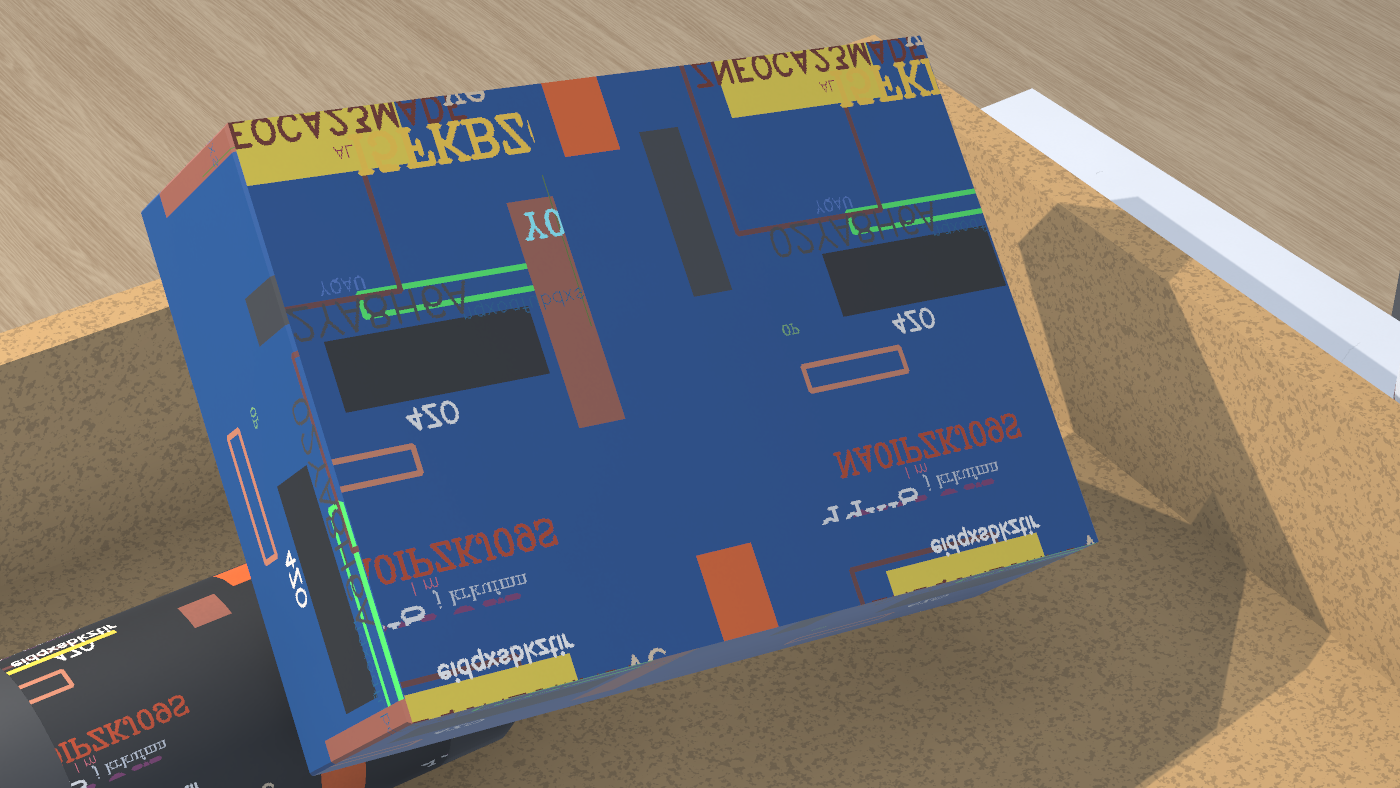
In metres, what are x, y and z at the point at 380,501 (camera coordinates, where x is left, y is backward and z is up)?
(0.071, -0.663, -0.024)

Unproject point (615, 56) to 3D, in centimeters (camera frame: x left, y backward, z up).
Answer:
(8.2, -288.2, 32.8)

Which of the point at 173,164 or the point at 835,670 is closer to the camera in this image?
the point at 835,670

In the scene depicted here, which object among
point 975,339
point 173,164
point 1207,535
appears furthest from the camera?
point 173,164

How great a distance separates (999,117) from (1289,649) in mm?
285

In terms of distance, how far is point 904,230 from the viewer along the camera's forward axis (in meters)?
0.766

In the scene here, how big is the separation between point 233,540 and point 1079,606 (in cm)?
23.8

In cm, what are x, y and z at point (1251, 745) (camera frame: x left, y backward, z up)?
(-14.4, -77.7, -9.2)

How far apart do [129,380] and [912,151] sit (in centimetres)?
22.2

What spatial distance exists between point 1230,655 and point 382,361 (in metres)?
0.265

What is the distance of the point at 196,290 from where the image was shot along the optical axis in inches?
27.51

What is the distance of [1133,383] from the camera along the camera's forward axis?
0.851 m

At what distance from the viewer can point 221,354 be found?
694mm

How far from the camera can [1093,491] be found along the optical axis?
2.827ft

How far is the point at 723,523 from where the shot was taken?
70.8 cm

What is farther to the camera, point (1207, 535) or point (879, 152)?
point (1207, 535)

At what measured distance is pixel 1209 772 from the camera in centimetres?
76.9

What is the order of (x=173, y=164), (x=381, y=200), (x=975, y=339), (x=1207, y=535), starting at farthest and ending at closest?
(x=173, y=164) > (x=1207, y=535) > (x=975, y=339) > (x=381, y=200)

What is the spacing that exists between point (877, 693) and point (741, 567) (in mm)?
100

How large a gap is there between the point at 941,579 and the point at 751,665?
83 millimetres

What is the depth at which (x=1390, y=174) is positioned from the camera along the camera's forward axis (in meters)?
2.728

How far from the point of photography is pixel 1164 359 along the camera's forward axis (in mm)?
834
